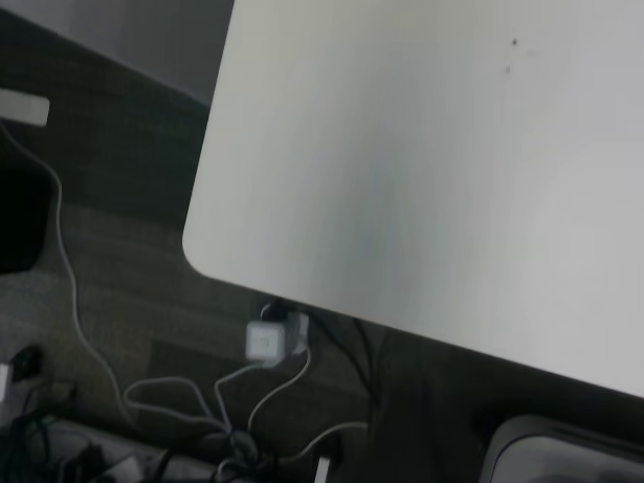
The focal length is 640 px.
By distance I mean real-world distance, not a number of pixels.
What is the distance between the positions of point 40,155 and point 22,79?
0.585 ft

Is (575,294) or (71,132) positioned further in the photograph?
(71,132)

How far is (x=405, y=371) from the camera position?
1.378m

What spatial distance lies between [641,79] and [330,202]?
0.783 feet

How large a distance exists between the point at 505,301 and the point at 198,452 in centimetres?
121.1

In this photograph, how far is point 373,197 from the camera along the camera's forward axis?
0.494 meters

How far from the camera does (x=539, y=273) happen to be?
1.546ft

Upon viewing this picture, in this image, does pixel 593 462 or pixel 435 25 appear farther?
pixel 593 462

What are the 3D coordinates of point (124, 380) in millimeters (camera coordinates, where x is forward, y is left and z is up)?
(1548, 473, -334)

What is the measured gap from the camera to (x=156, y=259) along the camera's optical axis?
1492 mm

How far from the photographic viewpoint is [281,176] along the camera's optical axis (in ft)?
1.669

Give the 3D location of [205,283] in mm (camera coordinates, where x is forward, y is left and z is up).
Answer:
(1474, 266, -96)

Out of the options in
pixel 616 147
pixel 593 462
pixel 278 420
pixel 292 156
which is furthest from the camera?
pixel 278 420

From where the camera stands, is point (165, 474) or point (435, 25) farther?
point (165, 474)

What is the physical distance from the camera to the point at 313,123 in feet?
1.647

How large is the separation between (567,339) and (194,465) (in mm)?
1203

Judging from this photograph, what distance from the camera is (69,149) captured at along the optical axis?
4.943 feet

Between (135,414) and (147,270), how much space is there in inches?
13.82

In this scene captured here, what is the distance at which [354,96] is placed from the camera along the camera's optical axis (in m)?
0.495

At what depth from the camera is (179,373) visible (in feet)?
4.974

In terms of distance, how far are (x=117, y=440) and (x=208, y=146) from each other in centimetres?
120.1

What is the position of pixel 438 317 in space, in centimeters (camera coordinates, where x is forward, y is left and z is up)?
(48.8, -8.9, -5.9)

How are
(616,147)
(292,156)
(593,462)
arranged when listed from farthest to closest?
(593,462) > (292,156) > (616,147)
